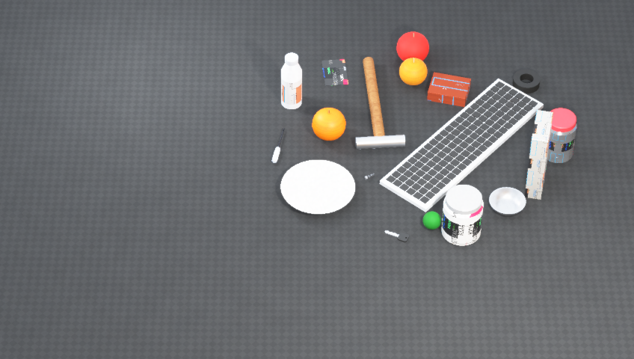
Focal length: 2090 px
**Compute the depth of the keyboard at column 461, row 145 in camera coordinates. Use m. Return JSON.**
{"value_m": 4.68}

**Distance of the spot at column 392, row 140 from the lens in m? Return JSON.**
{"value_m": 4.68}

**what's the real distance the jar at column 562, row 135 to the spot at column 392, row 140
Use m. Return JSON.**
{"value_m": 0.38}

